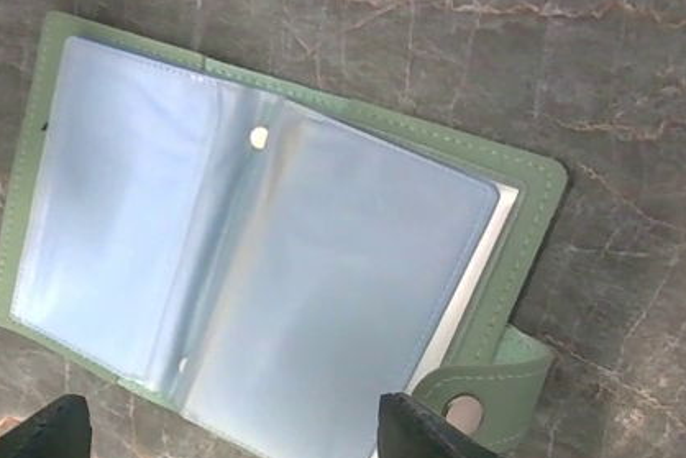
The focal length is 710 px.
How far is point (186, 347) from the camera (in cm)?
21.0
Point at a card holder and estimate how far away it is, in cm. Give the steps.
Pixel: (197, 230)
Edge pixels: (224, 435), (326, 95)
Apparent span = √((326 - 224)² + (435 - 95)²) = 355 px
Actual span ≈ 9.9 cm
Depth = focal length × actual span / apparent span = 710 × 9.9 / 355 = 19.8 cm
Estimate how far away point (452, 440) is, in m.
0.114
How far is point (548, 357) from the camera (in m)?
0.171
